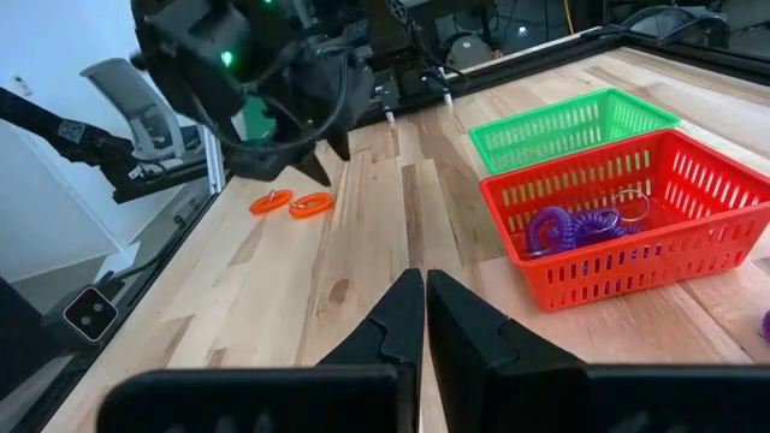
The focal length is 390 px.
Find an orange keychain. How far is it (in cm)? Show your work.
Position in the image: (314, 203)
Endpoints: (289, 212), (332, 198)
Span in the image = √((332 − 289)² + (212 − 198)²) = 45 px
Real span ≈ 6.0 cm
Distance from the camera = focal length × real span / span in the image = 390 × 6.0 / 45 = 52.0 cm
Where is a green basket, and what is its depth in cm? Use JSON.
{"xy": [599, 118], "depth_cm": 39.6}
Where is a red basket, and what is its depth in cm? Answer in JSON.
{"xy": [704, 223], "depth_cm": 21.9}
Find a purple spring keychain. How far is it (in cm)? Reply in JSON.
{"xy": [590, 227], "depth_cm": 28.0}
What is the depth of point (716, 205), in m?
0.26
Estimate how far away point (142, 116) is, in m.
2.48
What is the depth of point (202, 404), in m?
0.04
